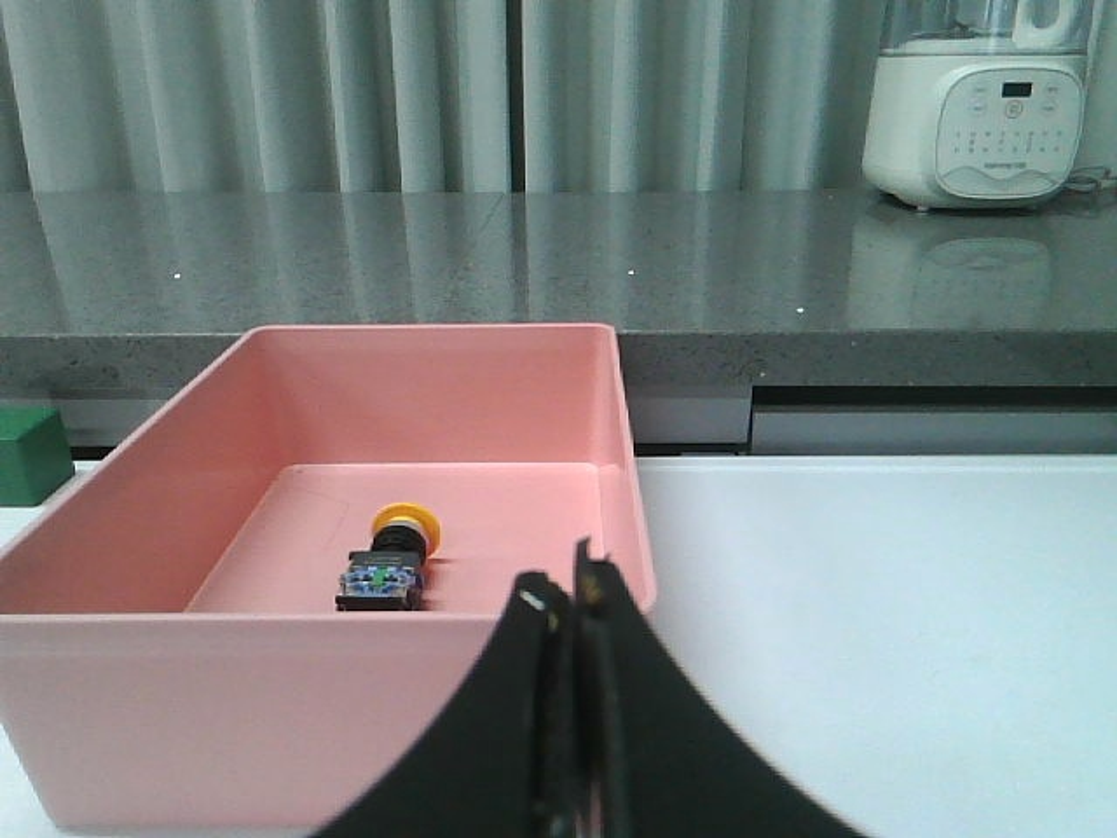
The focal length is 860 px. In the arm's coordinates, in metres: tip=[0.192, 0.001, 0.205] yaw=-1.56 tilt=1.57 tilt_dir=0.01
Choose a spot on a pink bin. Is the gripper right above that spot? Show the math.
Pink bin: pixel (315, 725)
Spot straight below the gripper: below the image
Error right in the image ≈ -0.093 m
Error up in the image ≈ 0.144 m
Image right, in the arm's axes = (cos(yaw), sin(yaw)) = (cos(-1.56), sin(-1.56)) = (0.011, -1.000)
Image up, in the arm's axes = (-sin(yaw), cos(yaw)) = (1.000, 0.011)
Move = error right × image right + error up × image up = -0.093 × (0.011, -1.000) + 0.144 × (1.000, 0.011) = (0.143, 0.095) m
Target = tip + move = (0.192, 0.001) + (0.143, 0.095) = (0.335, 0.096) m
Distance to move = √(0.143² + 0.095²) = 0.172 m
Lined up (within 0.02 m)? 0.172 ≥ 0.02, so no
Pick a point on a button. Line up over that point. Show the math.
Button: pixel (391, 556)
Spot straight below the gripper: below the image
Error right in the image ≈ -0.095 m
Error up in the image ≈ 0.281 m
Image right, in the arm's axes = (cos(yaw), sin(yaw)) = (cos(-1.56), sin(-1.56)) = (0.011, -1.000)
Image up, in the arm's axes = (-sin(yaw), cos(yaw)) = (1.000, 0.011)
Move = error right × image right + error up × image up = -0.095 × (0.011, -1.000) + 0.281 × (1.000, 0.011) = (0.280, 0.098) m
Target = tip + move = (0.192, 0.001) + (0.280, 0.098) = (0.472, 0.099) m
Distance to move = √(0.280² + 0.098²) = 0.297 m
Lined up already (within 0.02 m)? 0.297 ≥ 0.02, so no
